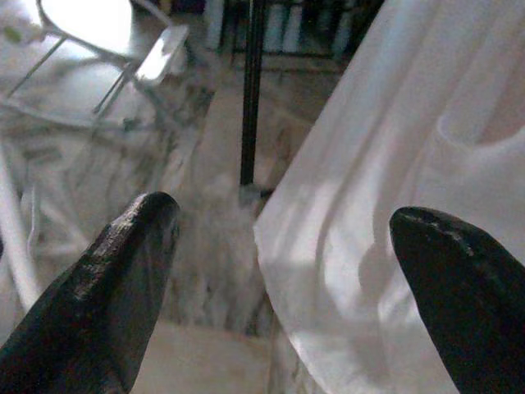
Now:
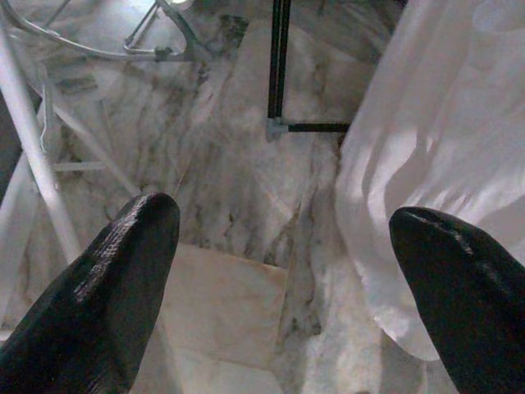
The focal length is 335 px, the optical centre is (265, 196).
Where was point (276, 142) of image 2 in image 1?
[249, 209]
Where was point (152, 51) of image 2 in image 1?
[120, 121]
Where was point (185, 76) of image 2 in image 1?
[154, 145]
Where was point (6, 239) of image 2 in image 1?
out of view
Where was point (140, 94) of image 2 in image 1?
[108, 163]
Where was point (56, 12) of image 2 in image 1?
[18, 83]
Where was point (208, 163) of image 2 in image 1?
[182, 232]
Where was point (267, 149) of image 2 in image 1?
[240, 216]
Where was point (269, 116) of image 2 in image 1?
[241, 183]
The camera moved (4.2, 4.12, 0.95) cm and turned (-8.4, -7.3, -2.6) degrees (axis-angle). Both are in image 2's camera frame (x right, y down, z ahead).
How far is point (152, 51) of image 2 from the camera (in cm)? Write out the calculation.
In image 1: (120, 121)
Lens distortion: small
Without the rotation = (120, 121) rotated by (8.4, 7.3, 2.6) degrees = (168, 66)
Disparity in x = 168 - 152 = 16 px
Pixels from centre = 168 - 265 = -97 px
Depth = (focal length × move right - pixels from centre × move ahead) / disparity = (335 × 4.2 - (-97) × 0.95) / 16 = (1407 - (-92.15)) / 16 = 1499.15 / 16 = 93.7 cm
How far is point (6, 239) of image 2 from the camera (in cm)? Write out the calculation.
In image 1: out of view, so can't triangulate
Depth by eye ≈ 30.5 cm
